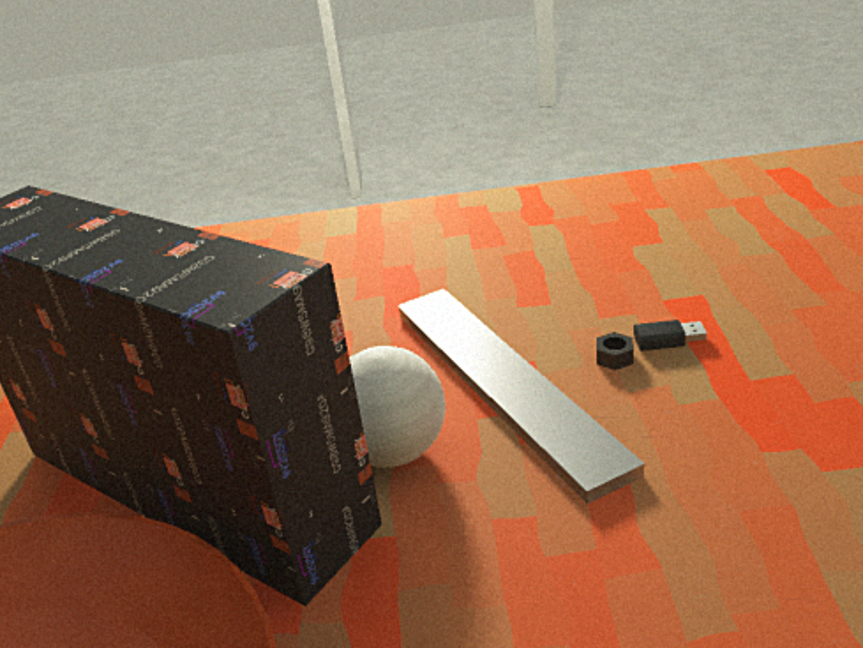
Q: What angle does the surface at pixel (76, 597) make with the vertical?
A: approximately 67°
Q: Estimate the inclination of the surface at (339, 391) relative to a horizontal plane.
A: approximately 90°
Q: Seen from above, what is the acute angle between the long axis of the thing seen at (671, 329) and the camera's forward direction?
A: approximately 88°
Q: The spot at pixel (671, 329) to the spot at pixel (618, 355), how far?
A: approximately 38 mm
